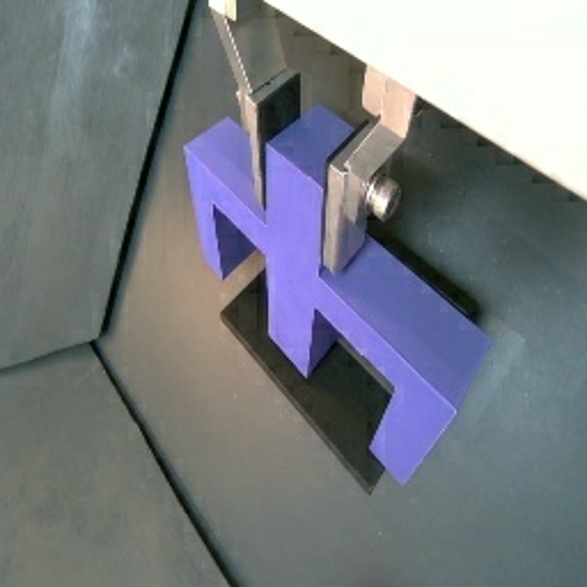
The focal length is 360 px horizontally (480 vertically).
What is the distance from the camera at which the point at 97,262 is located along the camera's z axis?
33.5cm

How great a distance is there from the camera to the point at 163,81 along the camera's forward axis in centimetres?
29.2

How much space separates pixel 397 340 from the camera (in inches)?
5.32

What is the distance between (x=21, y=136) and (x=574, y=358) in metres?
0.394

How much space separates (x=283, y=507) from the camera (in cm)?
25.6

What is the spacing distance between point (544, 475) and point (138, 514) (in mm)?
292

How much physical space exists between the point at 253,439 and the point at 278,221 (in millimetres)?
158

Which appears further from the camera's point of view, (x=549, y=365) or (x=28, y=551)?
(x=28, y=551)

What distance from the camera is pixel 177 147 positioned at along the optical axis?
11.87 inches

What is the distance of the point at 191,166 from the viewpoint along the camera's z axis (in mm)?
189

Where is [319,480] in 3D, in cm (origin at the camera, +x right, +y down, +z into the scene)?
(2.2, 9.4, 23.9)

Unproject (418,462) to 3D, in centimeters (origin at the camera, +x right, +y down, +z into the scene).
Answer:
(5.7, 5.5, 15.3)

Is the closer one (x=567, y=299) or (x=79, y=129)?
(x=567, y=299)

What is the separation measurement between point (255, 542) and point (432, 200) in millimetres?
221

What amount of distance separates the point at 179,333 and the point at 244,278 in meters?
0.080

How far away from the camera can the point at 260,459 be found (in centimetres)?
26.5

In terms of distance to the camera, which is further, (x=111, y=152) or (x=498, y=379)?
(x=111, y=152)

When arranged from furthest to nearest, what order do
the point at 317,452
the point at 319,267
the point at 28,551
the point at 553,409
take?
the point at 28,551, the point at 317,452, the point at 553,409, the point at 319,267

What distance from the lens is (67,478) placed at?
315 millimetres

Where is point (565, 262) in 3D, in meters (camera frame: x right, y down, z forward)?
(0.130, -0.011, 0.165)

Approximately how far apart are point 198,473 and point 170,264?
5.36 inches

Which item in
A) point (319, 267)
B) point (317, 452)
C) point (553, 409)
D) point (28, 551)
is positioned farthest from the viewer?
point (28, 551)

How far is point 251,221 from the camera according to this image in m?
0.168
